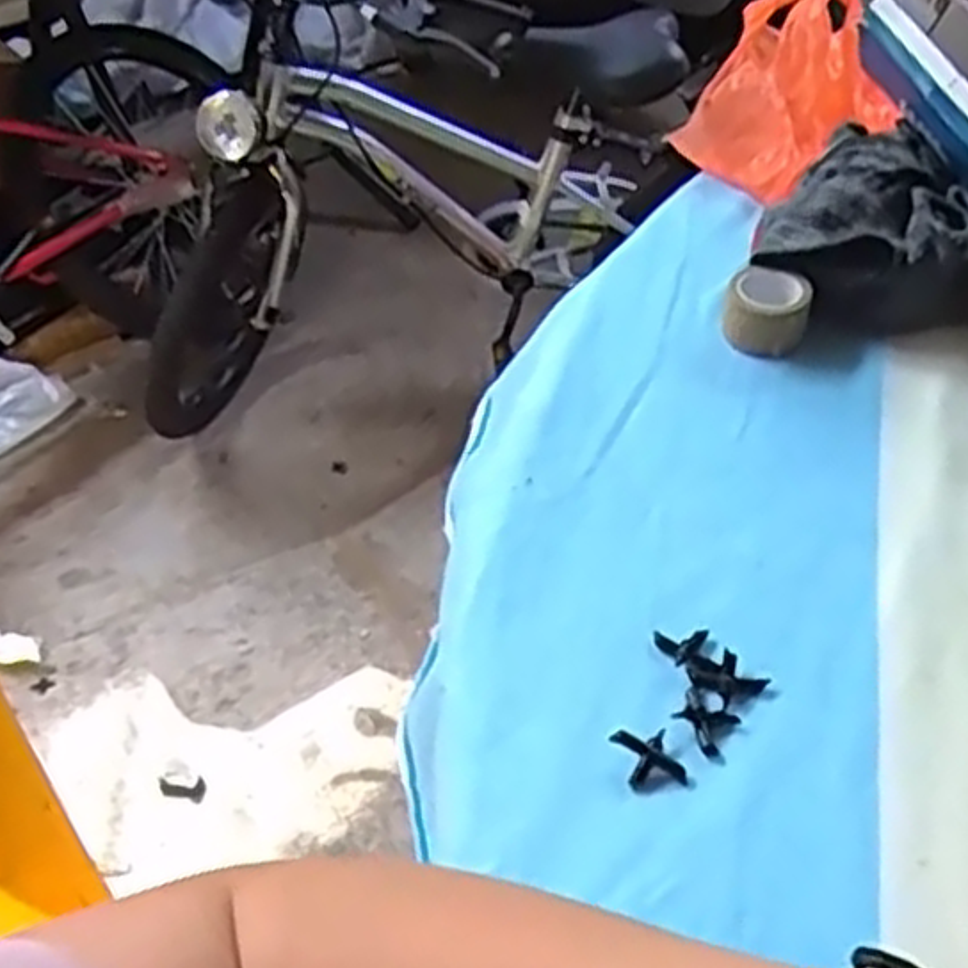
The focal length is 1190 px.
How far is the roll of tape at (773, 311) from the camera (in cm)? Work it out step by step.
Edges: (765, 267), (765, 359)
True size: about 4.1 cm
Apparent size = 359 - 267 = 92 px
Distance = focal length * true size / apparent size = 1190 * 4.1 / 92 = 53.0 cm
